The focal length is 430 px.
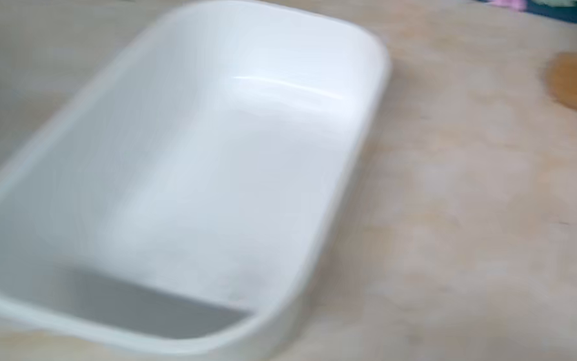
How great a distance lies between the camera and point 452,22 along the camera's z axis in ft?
1.537

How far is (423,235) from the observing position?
0.298 metres

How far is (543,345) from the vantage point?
240mm

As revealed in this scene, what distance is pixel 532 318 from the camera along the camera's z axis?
25.1cm

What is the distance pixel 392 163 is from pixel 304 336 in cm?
14.9

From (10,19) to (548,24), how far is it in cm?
54.9

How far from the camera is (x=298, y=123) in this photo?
0.376 metres

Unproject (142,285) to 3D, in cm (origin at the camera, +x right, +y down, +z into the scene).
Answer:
(-8.3, 6.1, 29.8)

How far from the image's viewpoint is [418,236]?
0.298 meters

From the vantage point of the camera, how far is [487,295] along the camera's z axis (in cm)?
26.5

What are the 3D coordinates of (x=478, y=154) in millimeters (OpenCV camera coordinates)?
(161, -22, 343)

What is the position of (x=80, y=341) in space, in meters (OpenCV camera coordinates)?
(-0.110, 0.085, 0.282)

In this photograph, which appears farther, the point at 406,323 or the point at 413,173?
the point at 413,173

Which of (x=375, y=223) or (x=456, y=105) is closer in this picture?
(x=375, y=223)

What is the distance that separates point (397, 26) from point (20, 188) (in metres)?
0.358

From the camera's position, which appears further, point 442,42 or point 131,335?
point 442,42

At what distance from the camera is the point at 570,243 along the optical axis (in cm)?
28.0

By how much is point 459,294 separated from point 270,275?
12.4 cm

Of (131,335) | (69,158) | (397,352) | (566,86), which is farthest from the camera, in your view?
(566,86)

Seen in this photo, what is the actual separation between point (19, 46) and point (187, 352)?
36.8 cm

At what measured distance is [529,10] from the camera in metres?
0.468

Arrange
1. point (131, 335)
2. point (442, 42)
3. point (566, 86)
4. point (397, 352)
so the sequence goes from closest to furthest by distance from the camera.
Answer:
point (131, 335), point (397, 352), point (566, 86), point (442, 42)

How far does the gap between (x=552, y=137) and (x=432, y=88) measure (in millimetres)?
120
